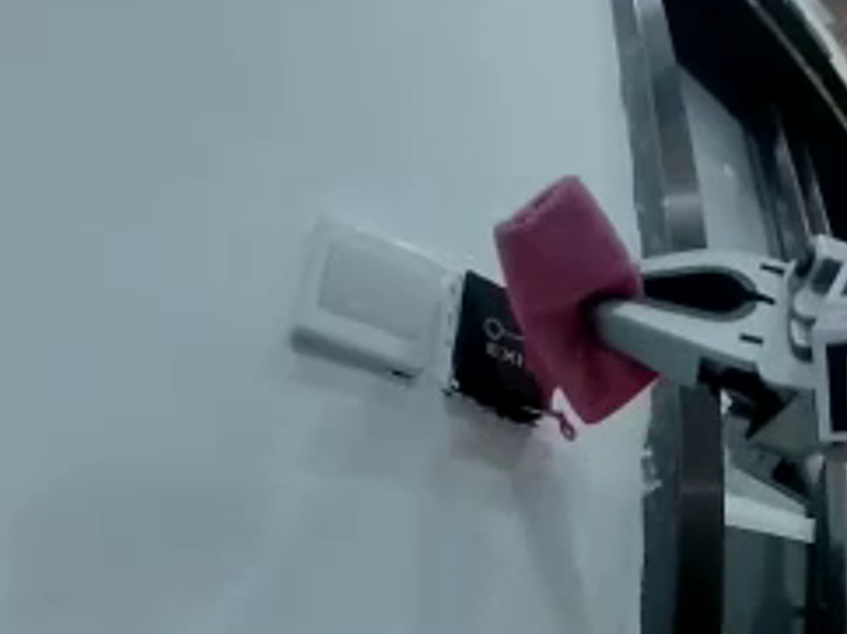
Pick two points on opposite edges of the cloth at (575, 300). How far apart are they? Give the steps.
Physical span ≈ 7.0 cm
Edges: (515, 321), (638, 280)
Span in pixels = √((638 − 515)² + (321 − 280)²) = 130 px
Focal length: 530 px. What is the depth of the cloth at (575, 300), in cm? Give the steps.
Depth = focal length × physical span ÷ span in pixels = 530 × 7.0 ÷ 130 = 28.5 cm
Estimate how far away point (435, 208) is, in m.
0.369
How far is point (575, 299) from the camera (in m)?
0.275
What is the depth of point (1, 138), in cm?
21.9
